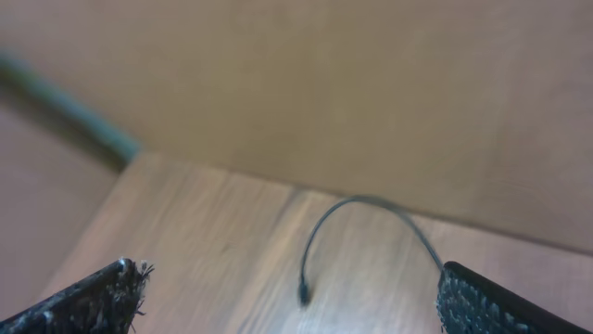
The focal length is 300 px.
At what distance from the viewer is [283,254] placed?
395mm

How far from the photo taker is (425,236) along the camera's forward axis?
13.56 inches

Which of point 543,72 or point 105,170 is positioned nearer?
point 543,72

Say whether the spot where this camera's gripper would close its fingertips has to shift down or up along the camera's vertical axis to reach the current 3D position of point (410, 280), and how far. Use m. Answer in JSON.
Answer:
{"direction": "down", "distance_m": 0.091}

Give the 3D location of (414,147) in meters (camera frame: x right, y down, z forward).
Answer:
(0.100, -0.014, 0.248)

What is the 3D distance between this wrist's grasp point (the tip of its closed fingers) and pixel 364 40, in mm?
138

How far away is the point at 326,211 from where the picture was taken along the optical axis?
40.5cm

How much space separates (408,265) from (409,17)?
27.2 cm

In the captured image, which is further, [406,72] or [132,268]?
[406,72]

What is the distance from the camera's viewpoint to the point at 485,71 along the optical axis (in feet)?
0.529

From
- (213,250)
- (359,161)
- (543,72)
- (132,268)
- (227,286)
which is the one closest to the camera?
(132,268)

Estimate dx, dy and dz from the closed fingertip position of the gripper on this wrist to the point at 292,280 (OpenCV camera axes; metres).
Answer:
(-0.002, 0.108, 0.278)

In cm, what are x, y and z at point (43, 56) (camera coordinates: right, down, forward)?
(-31.3, -13.6, 37.2)

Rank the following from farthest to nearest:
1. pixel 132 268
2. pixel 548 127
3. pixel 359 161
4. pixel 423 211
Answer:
pixel 423 211, pixel 359 161, pixel 548 127, pixel 132 268

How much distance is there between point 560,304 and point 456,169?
0.545 ft

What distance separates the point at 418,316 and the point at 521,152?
0.196 metres

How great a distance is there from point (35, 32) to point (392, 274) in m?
0.471

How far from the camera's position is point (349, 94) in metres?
0.220

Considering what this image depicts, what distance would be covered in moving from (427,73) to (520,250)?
0.245m

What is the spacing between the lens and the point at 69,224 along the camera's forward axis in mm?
538

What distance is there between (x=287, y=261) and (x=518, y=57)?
0.322m

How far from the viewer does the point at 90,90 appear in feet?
1.382

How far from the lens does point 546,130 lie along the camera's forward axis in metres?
0.181

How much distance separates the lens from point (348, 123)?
25.3 centimetres

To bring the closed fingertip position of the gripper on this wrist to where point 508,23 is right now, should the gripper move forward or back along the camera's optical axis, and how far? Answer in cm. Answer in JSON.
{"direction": "forward", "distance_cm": 4.0}

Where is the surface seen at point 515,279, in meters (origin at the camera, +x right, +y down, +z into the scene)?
(0.220, 0.113, 0.295)

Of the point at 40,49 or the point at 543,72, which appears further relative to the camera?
the point at 40,49
